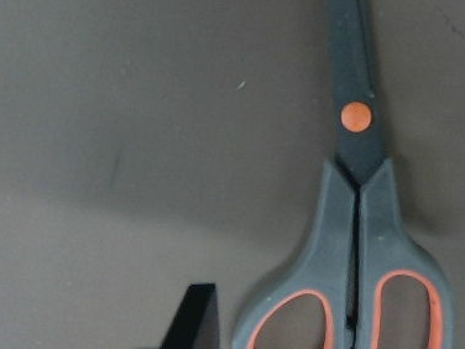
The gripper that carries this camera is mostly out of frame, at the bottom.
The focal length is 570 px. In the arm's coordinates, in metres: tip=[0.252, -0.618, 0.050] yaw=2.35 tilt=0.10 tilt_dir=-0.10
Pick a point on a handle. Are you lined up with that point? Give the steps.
Handle: at (388, 255)
Going straight down, the gripper lands at: (353, 285)
Gap right in the picture ≈ 0.013 m
Gap up in the picture ≈ 0.011 m
Picture right, in the arm's axes = (cos(yaw), sin(yaw)) = (cos(2.35), sin(2.35)) = (-0.703, 0.711)
Picture up, in the arm's axes = (-sin(yaw), cos(yaw)) = (-0.711, -0.703)
Move = gap right · picture right + gap up · picture up = 0.013 · (-0.703, 0.711) + 0.011 · (-0.711, -0.703) = (-0.017, 0.002) m
Target = tip + move = (0.252, -0.618) + (-0.017, 0.002) = (0.235, -0.616) m
Distance to move = √((-0.017)² + 0.002²) = 0.017 m
Lined up (within 0.02 m)? 0.017 < 0.02, so yes
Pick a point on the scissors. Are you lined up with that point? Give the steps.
Scissors: at (359, 233)
Going straight down, the gripper lands at: (353, 285)
Gap right in the picture ≈ 0.002 m
Gap up in the picture ≈ 0.018 m
Picture right, in the arm's axes = (cos(yaw), sin(yaw)) = (cos(2.35), sin(2.35)) = (-0.703, 0.711)
Picture up, in the arm's axes = (-sin(yaw), cos(yaw)) = (-0.711, -0.703)
Move = gap right · picture right + gap up · picture up = 0.002 · (-0.703, 0.711) + 0.018 · (-0.711, -0.703) = (-0.014, -0.011) m
Target = tip + move = (0.252, -0.618) + (-0.014, -0.011) = (0.238, -0.629) m
Distance to move = √((-0.014)² + (-0.011)²) = 0.018 m
Lined up (within 0.02 m)? 0.018 < 0.02, so yes
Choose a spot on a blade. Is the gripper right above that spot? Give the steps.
Blade: at (361, 154)
Going straight down, the gripper lands at: (353, 285)
Gap right in the picture ≈ 0.003 m
Gap up in the picture ≈ 0.047 m
Picture right, in the arm's axes = (cos(yaw), sin(yaw)) = (cos(2.35), sin(2.35)) = (-0.703, 0.711)
Picture up, in the arm's axes = (-sin(yaw), cos(yaw)) = (-0.711, -0.703)
Move = gap right · picture right + gap up · picture up = 0.003 · (-0.703, 0.711) + 0.047 · (-0.711, -0.703) = (-0.036, -0.031) m
Target = tip + move = (0.252, -0.618) + (-0.036, -0.031) = (0.216, -0.649) m
Distance to move = √((-0.036)² + (-0.031)²) = 0.048 m
Lined up (within 0.02 m)? 0.048 ≥ 0.02, so no
